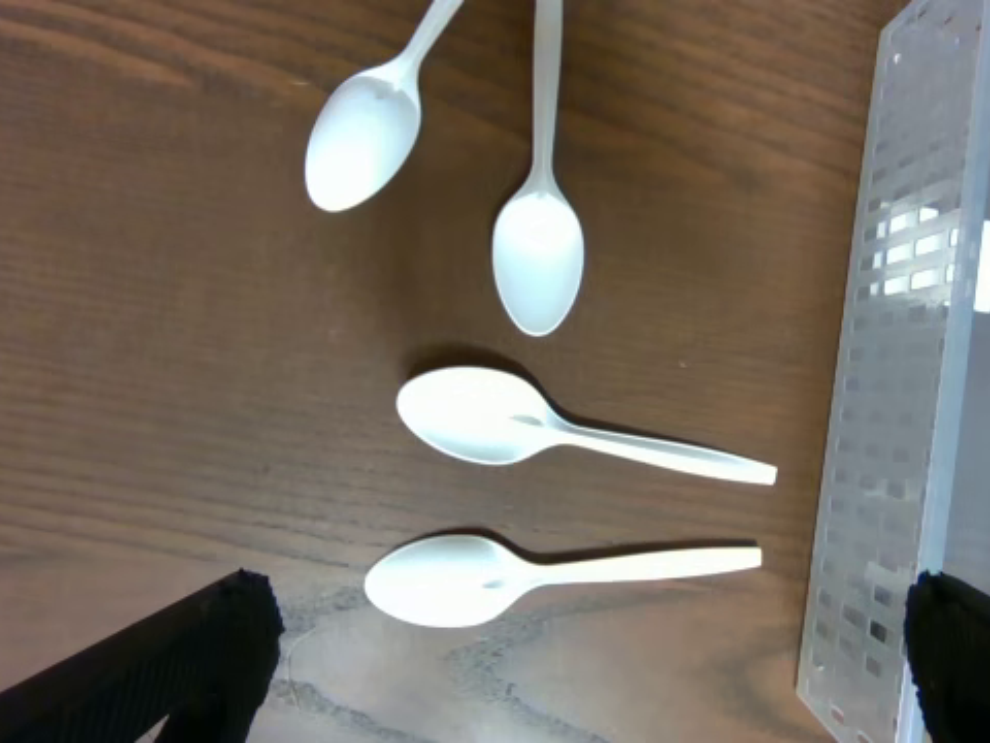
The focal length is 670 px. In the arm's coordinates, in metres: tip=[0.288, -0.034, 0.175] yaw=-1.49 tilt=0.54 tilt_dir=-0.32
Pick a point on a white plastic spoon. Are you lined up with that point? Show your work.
White plastic spoon: pixel (366, 126)
Spot straight below the gripper: (480, 469)
Gap right in the picture ≈ -0.047 m
Gap up in the picture ≈ 0.135 m
Picture right, in the arm's axes = (cos(yaw), sin(yaw)) = (cos(-1.49), sin(-1.49)) = (0.081, -0.997)
Picture up, in the arm's axes = (-sin(yaw), cos(yaw)) = (0.997, 0.081)
Move = gap right × picture right + gap up × picture up = -0.047 × (0.081, -0.997) + 0.135 × (0.997, 0.081) = (0.131, 0.058) m
Target = tip + move = (0.288, -0.034) + (0.131, 0.058) = (0.419, 0.024) m
Distance to move = √(0.131² + 0.058²) = 0.143 m
Lined up (within 0.02 m)? 0.143 ≥ 0.02, so no
